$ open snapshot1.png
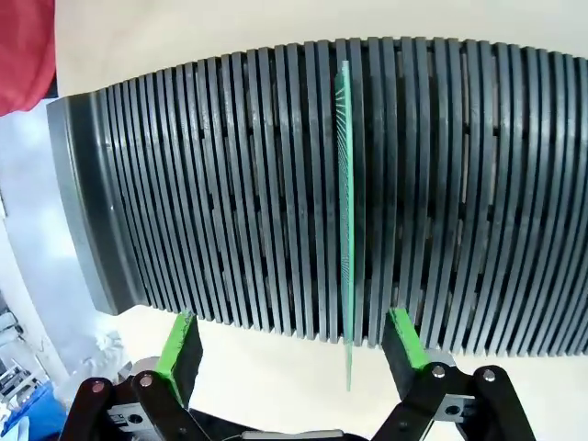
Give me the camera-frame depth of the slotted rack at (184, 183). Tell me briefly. About 20.0 cm from the camera.
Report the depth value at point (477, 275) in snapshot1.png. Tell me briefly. The depth is 16.1 cm.
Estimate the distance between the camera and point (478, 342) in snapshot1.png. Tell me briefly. Looks like 17.6 cm.
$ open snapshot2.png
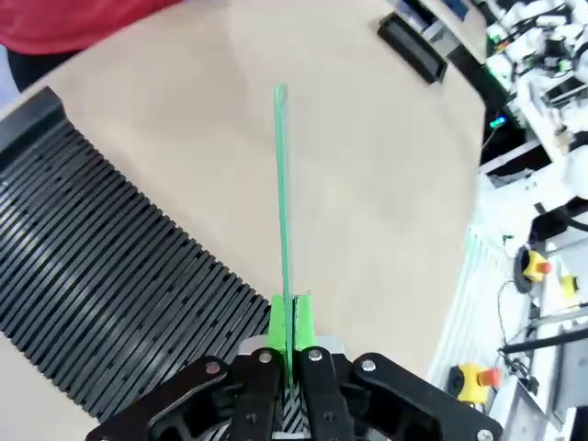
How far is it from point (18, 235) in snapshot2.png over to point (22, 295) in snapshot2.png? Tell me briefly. My estimate is 4.9 cm.
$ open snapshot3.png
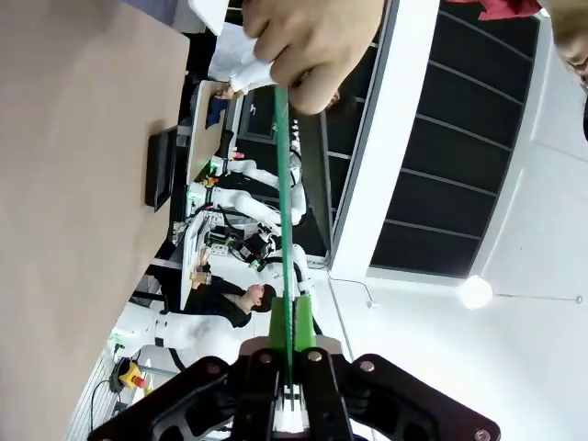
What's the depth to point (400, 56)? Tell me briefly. The camera is 412.3 cm from point (400, 56).
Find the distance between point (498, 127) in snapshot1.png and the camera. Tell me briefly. Around 13.6 cm.
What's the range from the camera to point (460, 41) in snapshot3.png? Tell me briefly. Point (460, 41) in snapshot3.png sits about 409.9 cm away.
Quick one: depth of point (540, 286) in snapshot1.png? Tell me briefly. 15.2 cm from the camera.
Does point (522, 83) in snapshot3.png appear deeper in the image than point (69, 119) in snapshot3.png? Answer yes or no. yes
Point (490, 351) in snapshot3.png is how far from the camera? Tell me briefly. That's 424.0 cm.
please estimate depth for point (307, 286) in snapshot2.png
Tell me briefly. Point (307, 286) in snapshot2.png sits about 34.9 cm away.
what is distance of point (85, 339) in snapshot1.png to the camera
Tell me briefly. 204.4 cm or so.
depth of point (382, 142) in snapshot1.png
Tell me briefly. I'd say 15.5 cm.
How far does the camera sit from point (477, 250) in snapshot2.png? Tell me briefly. Estimated at 78.8 cm.
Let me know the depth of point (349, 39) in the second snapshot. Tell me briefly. It's about 55.9 cm away.
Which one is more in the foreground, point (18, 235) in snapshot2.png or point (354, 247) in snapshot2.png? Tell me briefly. Point (18, 235) in snapshot2.png, by the look of it.
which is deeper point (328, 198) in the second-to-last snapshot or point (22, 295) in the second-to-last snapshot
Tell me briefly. The more distant is point (328, 198) in the second-to-last snapshot.
